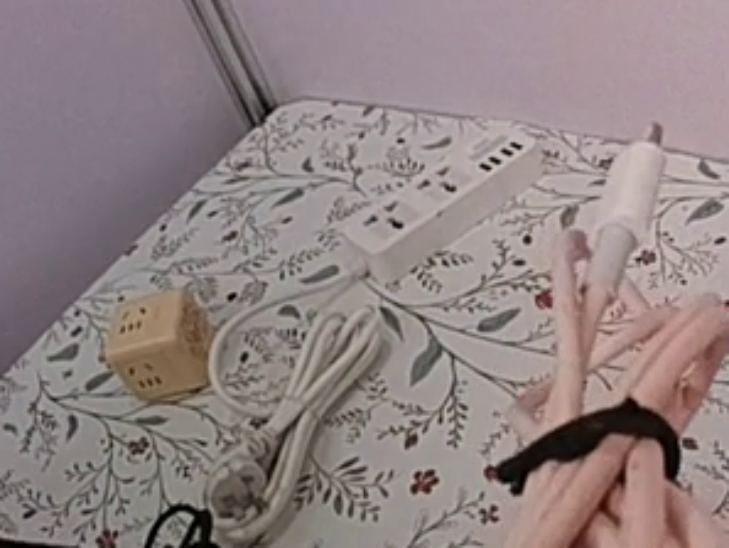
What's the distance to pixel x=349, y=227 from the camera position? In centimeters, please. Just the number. 66
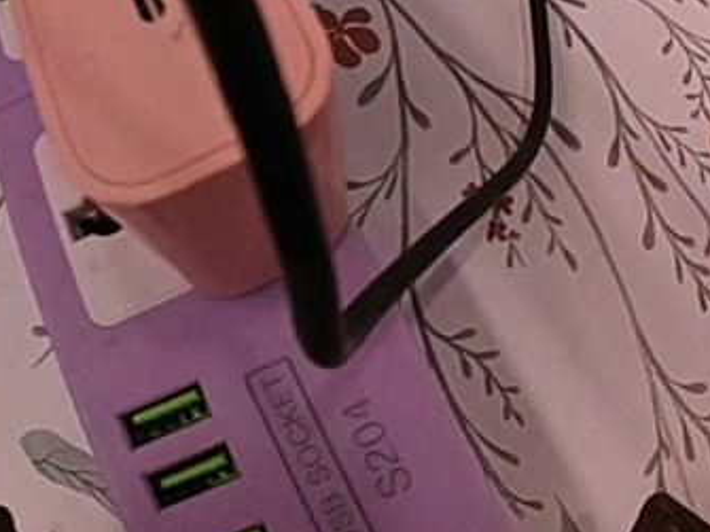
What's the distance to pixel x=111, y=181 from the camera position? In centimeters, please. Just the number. 6
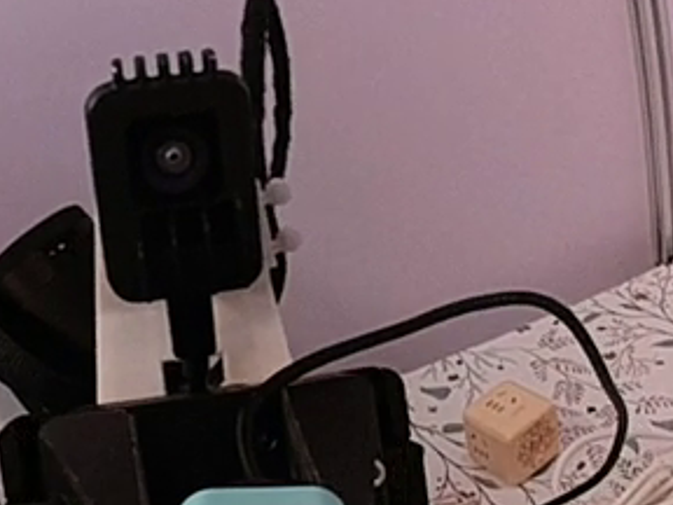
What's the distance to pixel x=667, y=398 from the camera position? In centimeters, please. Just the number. 66
